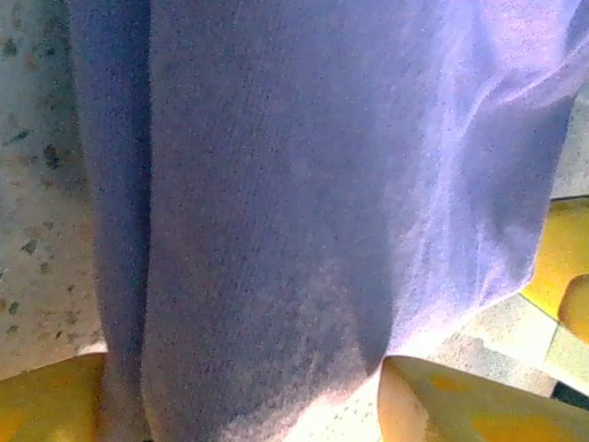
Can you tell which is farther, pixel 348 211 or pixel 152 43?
pixel 348 211

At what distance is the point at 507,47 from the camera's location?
0.485ft

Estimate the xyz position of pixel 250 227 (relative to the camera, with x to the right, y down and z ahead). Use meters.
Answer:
(-0.007, 0.001, 0.078)

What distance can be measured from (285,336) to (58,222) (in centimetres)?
4.2

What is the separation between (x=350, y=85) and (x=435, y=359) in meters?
0.202

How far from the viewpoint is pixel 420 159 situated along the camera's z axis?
11.1cm

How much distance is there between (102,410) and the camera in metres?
0.081

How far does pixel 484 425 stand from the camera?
73 mm

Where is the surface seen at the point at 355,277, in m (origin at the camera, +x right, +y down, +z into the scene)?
(0.011, 0.010, 0.100)

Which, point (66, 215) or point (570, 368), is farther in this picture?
point (570, 368)

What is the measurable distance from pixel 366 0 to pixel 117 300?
0.061 meters

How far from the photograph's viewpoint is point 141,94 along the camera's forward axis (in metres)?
0.074

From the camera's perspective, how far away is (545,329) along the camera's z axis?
46.6 centimetres

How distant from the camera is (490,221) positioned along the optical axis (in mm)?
177

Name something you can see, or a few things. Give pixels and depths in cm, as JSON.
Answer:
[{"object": "cloth", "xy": [269, 206], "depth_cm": 7.9}]

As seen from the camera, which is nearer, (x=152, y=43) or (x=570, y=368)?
(x=152, y=43)

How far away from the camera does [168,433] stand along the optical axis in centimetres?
8.3
